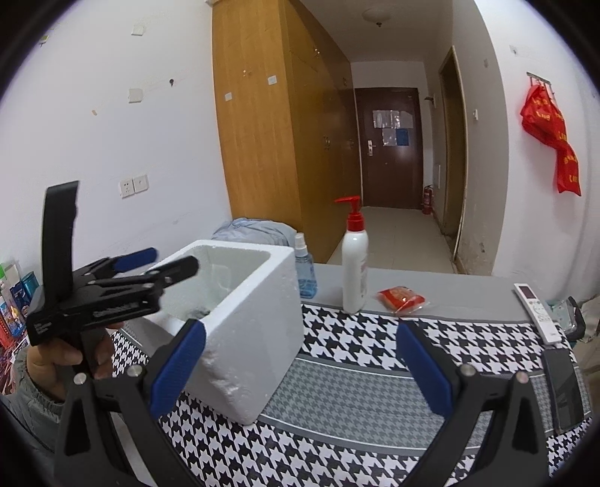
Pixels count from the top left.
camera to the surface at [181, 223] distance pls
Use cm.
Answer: 127.5 centimetres
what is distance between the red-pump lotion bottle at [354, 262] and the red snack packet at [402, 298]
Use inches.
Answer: 4.6 inches
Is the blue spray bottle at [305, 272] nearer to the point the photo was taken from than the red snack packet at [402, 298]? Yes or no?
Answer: No
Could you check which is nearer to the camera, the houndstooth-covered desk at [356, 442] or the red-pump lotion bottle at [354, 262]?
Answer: The houndstooth-covered desk
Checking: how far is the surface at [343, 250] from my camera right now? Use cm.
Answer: 34.8 centimetres
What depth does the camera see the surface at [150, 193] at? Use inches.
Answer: 40.8 inches
